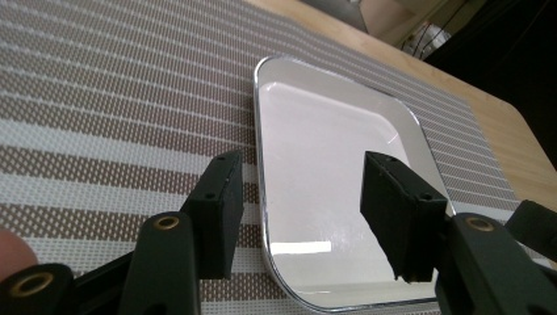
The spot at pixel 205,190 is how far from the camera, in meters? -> about 0.076 meters
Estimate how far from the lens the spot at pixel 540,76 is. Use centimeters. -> about 101.0 centimeters
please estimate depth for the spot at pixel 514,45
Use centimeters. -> about 105.9 centimeters
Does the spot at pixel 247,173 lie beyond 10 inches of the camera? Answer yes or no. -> no
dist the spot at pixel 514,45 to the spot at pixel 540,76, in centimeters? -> about 15.0 centimeters
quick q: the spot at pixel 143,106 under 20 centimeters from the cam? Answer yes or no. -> yes
